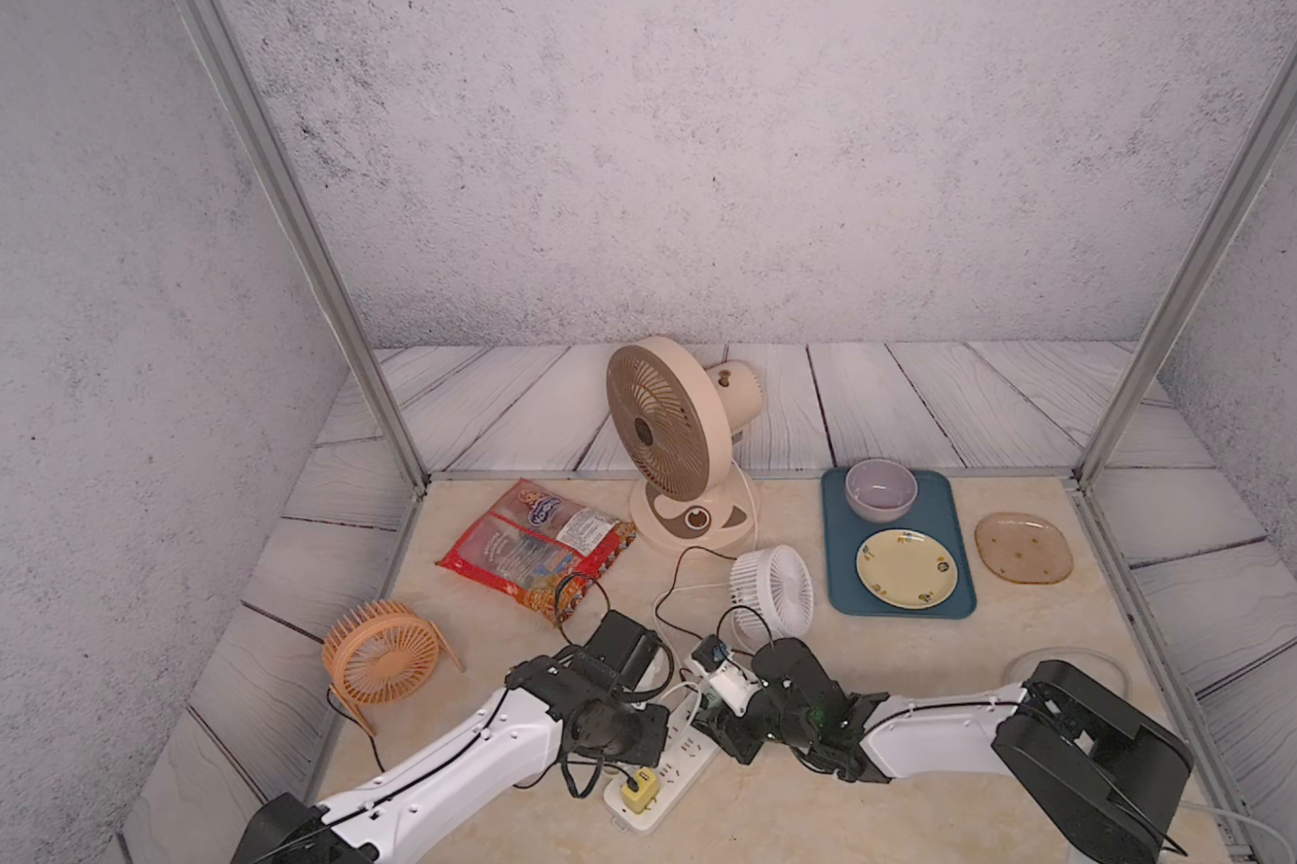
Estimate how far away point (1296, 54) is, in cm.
78.2
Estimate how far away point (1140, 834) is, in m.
0.465
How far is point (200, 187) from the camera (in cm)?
75.5
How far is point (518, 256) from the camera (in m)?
0.974
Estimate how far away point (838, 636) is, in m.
1.029
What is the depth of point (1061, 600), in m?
1.066
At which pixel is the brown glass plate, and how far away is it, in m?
(1023, 549), 1.127 m
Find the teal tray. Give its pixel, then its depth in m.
(933, 510), 1.164 m
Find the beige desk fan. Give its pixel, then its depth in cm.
(675, 418), 93.5 cm
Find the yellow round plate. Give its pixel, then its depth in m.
(899, 566), 1.094 m
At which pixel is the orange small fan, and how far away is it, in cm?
(378, 650), 88.9 cm
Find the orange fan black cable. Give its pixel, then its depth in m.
(350, 714), 0.911 m
